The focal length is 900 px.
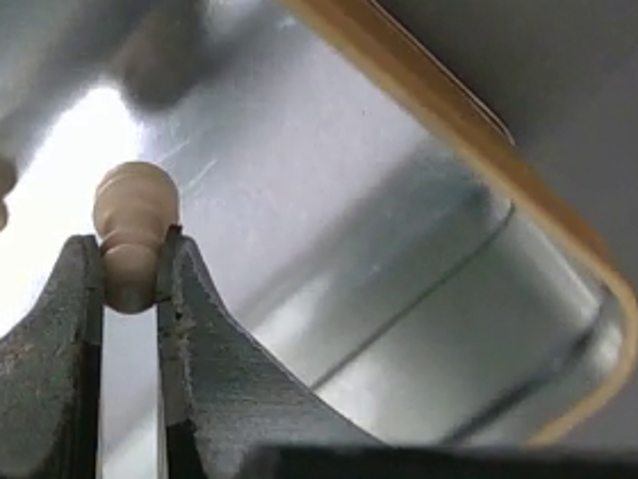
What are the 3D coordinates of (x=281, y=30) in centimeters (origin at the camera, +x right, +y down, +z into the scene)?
(-0.7, -4.1, 17.6)

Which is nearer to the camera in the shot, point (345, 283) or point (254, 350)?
point (254, 350)

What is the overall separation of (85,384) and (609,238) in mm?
161

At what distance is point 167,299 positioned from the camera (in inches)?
4.44

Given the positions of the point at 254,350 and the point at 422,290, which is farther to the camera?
the point at 422,290

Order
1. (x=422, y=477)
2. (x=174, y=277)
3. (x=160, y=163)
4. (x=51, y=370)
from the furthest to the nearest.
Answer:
(x=160, y=163)
(x=174, y=277)
(x=51, y=370)
(x=422, y=477)

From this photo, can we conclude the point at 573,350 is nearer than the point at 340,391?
Yes

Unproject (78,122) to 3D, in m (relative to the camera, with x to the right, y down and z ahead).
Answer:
(-0.049, -0.024, 0.178)

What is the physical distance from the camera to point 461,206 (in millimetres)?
205

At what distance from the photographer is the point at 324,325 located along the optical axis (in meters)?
0.215

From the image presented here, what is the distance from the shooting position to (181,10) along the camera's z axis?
0.170 metres

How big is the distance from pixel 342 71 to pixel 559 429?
0.077m

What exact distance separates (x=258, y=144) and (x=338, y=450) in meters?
0.155

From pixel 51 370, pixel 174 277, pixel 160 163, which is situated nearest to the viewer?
pixel 51 370

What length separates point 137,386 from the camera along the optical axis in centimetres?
9.0

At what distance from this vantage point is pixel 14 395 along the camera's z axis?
82mm

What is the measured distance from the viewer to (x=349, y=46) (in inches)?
4.94

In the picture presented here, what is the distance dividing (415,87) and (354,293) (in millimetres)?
83

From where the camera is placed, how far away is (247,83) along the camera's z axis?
0.181m

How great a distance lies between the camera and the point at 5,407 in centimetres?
7.8

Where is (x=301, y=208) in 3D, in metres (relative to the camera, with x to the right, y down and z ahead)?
(-0.004, -0.007, 0.198)

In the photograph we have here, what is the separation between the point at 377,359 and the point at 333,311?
0.015 metres
